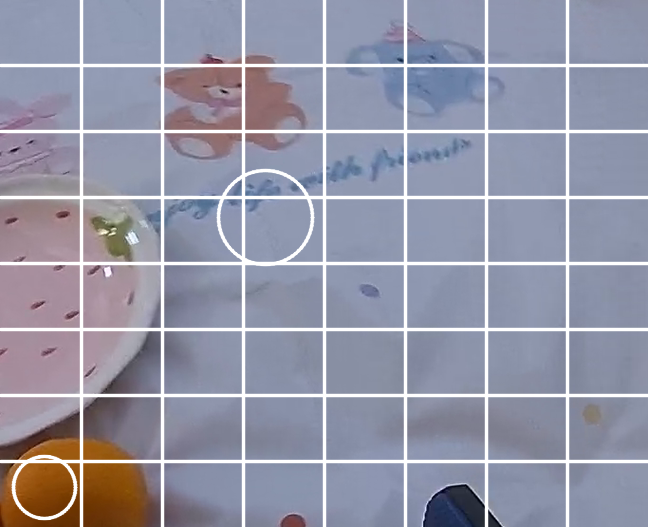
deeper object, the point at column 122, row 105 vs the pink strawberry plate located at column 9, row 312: the point at column 122, row 105
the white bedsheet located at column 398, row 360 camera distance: 28cm
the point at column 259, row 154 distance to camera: 39cm
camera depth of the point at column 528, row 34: 51cm
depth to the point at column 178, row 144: 40cm
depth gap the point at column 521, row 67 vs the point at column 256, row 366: 19cm
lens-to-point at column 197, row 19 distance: 52cm
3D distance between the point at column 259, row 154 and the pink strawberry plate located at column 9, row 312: 19cm
